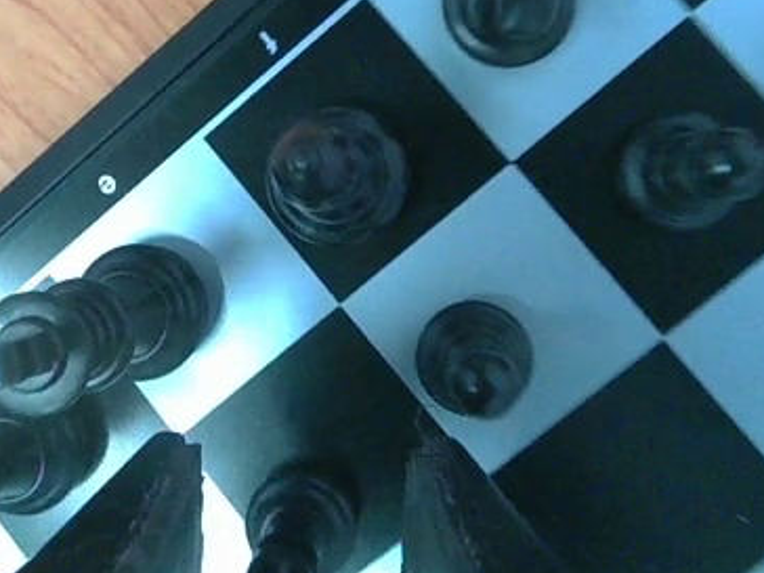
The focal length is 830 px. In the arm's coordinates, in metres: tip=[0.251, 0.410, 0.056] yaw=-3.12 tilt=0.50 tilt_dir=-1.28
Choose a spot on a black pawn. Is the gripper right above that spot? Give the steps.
Black pawn: pixel (305, 529)
Where the gripper would land: (335, 433)
Gap right in the picture ≈ -0.002 m
Gap up in the picture ≈ -0.011 m
Picture right, in the arm's axes = (cos(yaw), sin(yaw)) = (cos(-3.12), sin(-3.12)) = (-1.000, -0.022)
Picture up, in the arm's axes = (-sin(yaw), cos(yaw)) = (0.022, -1.000)
Move = gap right * picture right + gap up * picture up = -0.002 * (-1.000, -0.022) + (-0.011) * (0.022, -1.000) = (0.002, 0.011) m
Goal = tip + move = (0.251, 0.410) + (0.002, 0.011) = (0.253, 0.421) m
Length of the move = sqrt(0.002^2 + 0.011^2) = 0.011 m
Lined up (within 0.02 m)? 0.011 < 0.02, so yes
